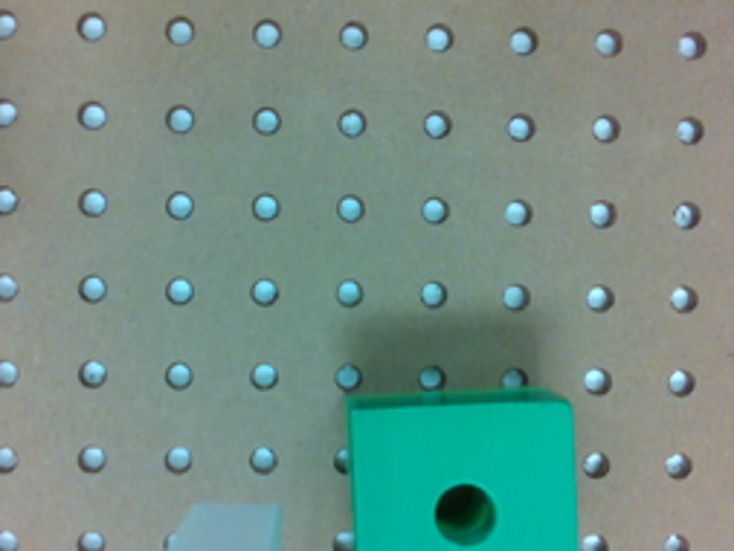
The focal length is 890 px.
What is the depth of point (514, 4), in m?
0.264
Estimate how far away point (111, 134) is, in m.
0.261
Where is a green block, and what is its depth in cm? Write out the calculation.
Position in the image: (465, 477)
Edge pixels: (354, 513), (574, 503)
Apparent size = √((574 − 354)² + (513 − 503)²) = 220 px
Actual size ≈ 5.9 cm
Distance = focal length × actual size / apparent size = 890 × 5.9 / 220 = 23.9 cm
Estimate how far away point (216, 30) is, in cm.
26.1
